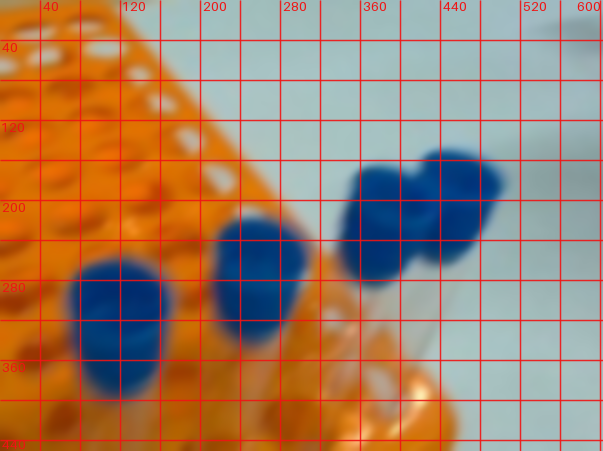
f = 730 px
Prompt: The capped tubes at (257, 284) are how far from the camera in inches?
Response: 4.6 inches.

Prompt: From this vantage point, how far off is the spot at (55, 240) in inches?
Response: 8.2 inches.

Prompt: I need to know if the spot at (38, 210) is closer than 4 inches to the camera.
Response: No.

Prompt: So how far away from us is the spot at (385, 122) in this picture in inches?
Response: 14.4 inches.

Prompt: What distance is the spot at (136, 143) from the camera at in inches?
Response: 9.7 inches.

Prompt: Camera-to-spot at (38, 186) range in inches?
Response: 8.9 inches.

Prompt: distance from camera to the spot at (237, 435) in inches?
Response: 5.9 inches.

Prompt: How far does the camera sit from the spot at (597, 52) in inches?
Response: 18.1 inches.

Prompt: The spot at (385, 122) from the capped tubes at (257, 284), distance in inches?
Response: 10.3 inches.

